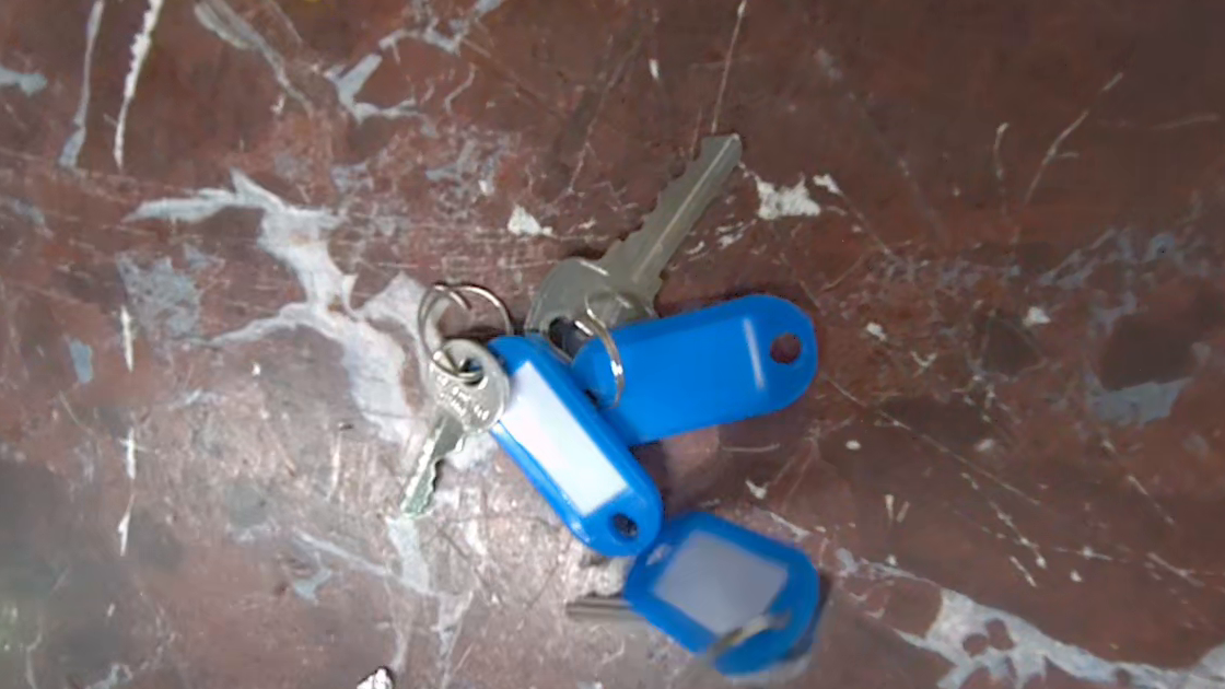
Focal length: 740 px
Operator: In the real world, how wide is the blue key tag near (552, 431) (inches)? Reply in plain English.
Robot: The physical width of the blue key tag near (552, 431) comes out to 0.7 inches.
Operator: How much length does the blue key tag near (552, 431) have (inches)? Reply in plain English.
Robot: Taking its longest dimension, the blue key tag near (552, 431) measures about 1.9 inches.
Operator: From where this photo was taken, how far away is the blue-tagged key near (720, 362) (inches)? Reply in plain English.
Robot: In this image, the depth of the blue-tagged key near (720, 362) is roughly 5.6 inches.
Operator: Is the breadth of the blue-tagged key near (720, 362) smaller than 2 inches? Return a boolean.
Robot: true
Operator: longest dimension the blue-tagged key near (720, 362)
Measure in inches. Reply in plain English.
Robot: The real-world length of the blue-tagged key near (720, 362) comes to approximately 1.7 inches.
